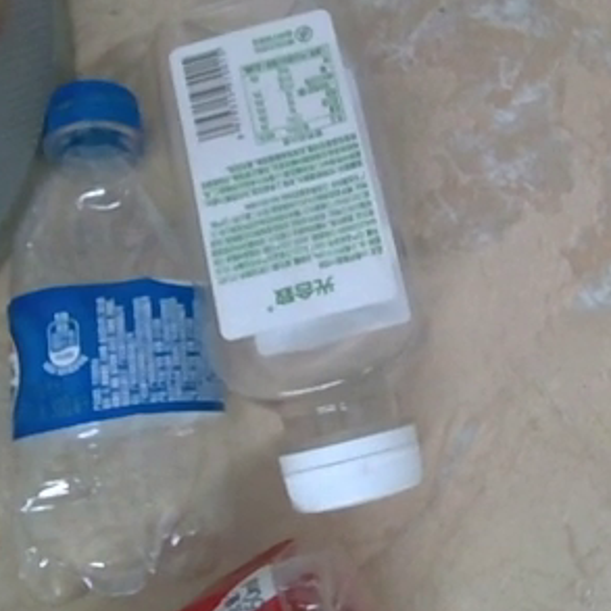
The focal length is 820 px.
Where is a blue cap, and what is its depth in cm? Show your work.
Pixel: (82, 103)
Endpoints: (44, 119), (137, 106)
Span in the image = sqrt((137 - 44)^2 + (119 - 106)^2) = 94 px
Actual span ≈ 3.0 cm
Depth = focal length * actual span / span in the image = 820 * 3.0 / 94 = 26.2 cm
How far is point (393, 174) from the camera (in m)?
0.283
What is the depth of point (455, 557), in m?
0.254
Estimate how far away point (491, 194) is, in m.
0.277
